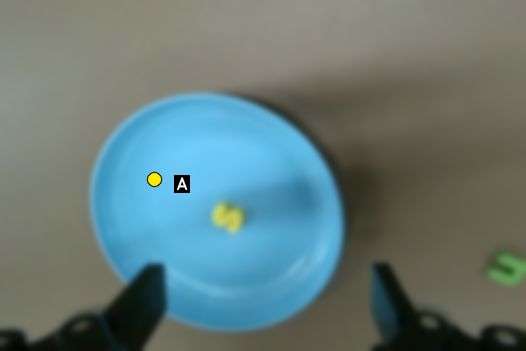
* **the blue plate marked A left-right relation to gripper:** Left
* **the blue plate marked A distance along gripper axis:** 12.2 cm
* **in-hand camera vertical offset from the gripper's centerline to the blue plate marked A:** 1.8 cm up
